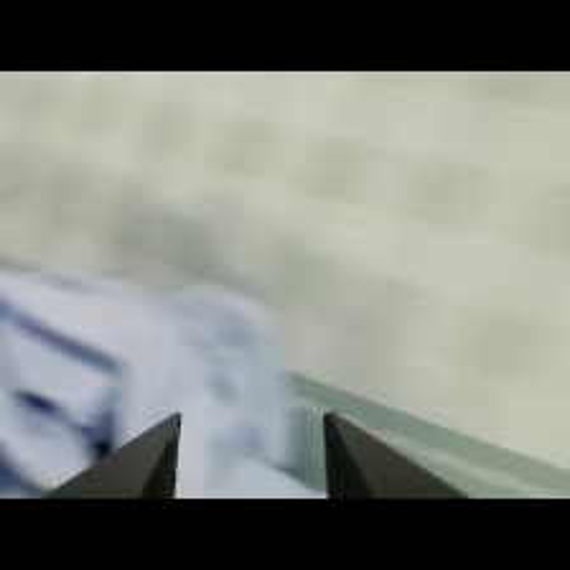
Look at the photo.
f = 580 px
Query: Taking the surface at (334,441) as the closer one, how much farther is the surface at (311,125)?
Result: Measured from the camera, the surface at (311,125) sits behind the surface at (334,441) by 22.5 centimetres.
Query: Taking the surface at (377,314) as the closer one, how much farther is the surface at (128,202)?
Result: Measured from the camera, the surface at (128,202) sits behind the surface at (377,314) by 9.9 centimetres.
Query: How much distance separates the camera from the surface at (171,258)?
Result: The distance between the lens and the surface at (171,258) is 46.1 centimetres.
